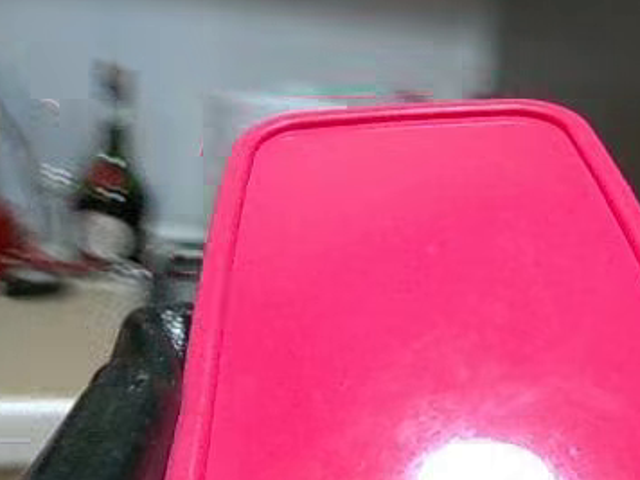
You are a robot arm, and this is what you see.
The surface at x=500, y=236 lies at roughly 4 in from the camera.
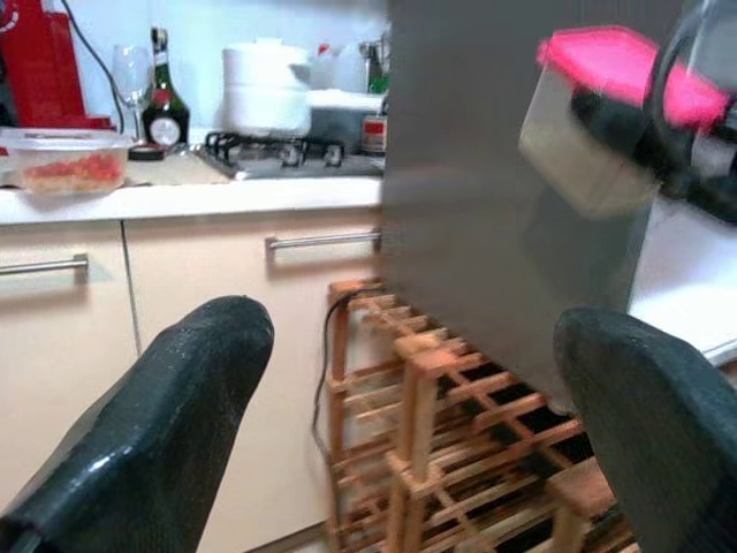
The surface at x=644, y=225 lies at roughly 15 in from the camera.
